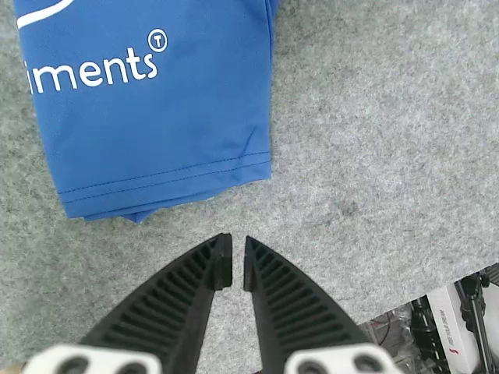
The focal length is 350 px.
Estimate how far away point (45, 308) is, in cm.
25.2
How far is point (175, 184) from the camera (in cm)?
22.3
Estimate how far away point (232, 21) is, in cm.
21.1
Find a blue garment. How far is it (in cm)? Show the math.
Position in the image: (151, 89)
Edges: (36, 110), (269, 110)
Size in pixels = 269 - 36 = 233 px
Real size: about 13.7 cm
Depth = focal length * real size / size in pixels = 350 * 13.7 / 233 = 20.6 cm
